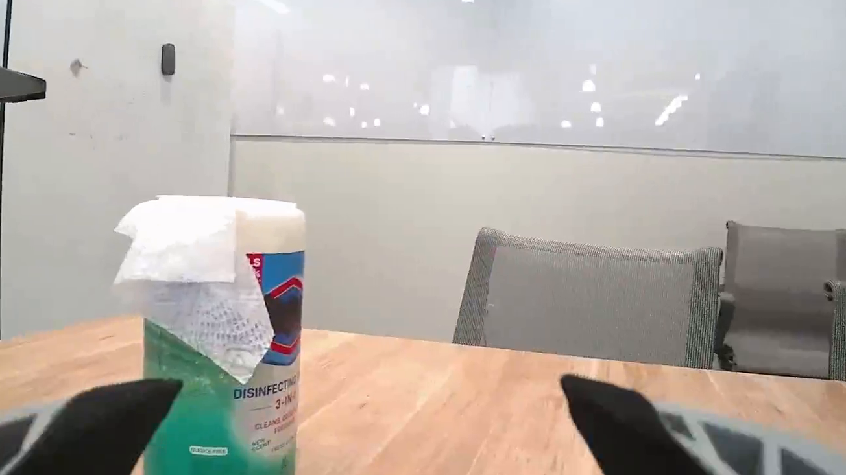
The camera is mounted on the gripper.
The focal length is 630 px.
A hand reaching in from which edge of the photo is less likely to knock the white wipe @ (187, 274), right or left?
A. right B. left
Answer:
A. right
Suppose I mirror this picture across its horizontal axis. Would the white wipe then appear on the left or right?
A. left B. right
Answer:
A. left
